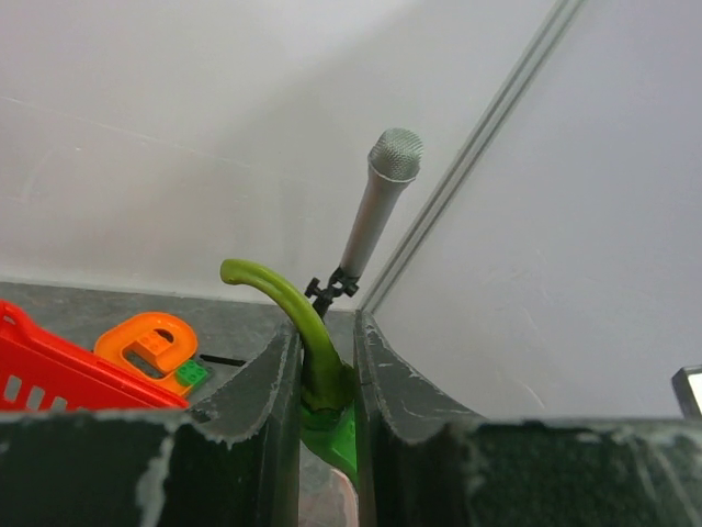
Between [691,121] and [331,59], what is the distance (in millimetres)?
463

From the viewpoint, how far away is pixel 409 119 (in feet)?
2.526

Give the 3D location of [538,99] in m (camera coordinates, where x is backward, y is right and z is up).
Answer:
(-0.765, 0.298, 0.263)

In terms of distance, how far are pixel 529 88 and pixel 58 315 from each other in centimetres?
78.2

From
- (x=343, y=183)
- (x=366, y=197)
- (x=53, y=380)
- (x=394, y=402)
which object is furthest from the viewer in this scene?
(x=343, y=183)

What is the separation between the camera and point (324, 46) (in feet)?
2.082

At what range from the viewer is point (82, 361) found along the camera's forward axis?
28.6cm

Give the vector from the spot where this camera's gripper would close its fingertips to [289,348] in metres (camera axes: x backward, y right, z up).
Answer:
(0.038, -0.008, -0.001)

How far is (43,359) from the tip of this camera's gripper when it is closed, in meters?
0.232

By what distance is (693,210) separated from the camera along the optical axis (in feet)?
1.905

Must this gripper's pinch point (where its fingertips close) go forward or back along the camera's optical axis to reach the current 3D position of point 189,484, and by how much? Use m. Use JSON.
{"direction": "back", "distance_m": 0.113}

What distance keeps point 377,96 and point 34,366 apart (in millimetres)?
584

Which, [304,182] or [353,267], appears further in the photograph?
[304,182]

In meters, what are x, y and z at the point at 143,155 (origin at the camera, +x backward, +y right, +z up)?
(-0.615, -0.275, 0.143)

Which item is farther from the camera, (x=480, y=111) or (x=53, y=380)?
(x=480, y=111)

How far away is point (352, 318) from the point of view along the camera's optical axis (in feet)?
3.125

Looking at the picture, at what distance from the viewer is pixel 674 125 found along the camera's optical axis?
1.999 ft

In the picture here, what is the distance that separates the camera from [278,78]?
63.4 centimetres

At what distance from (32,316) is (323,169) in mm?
453

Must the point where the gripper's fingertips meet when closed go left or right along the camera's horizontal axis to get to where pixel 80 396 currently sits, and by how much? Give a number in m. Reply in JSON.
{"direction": "left", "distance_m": 0.165}

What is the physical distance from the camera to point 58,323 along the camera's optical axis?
1.945 feet

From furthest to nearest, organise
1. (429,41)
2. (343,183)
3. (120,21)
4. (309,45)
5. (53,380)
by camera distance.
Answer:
(343,183), (429,41), (309,45), (120,21), (53,380)

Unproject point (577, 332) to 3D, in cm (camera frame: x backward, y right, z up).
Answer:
(-67.2, 31.7, -9.6)

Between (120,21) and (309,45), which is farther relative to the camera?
(309,45)

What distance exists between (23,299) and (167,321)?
0.180 metres

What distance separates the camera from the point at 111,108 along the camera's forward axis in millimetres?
564

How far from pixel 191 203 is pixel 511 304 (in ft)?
1.691
